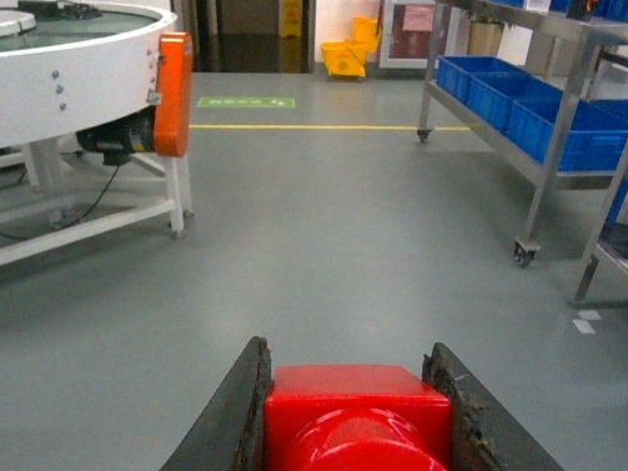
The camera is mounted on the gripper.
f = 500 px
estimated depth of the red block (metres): 0.07
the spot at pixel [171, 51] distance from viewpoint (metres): 1.76
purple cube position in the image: no purple cube in this image
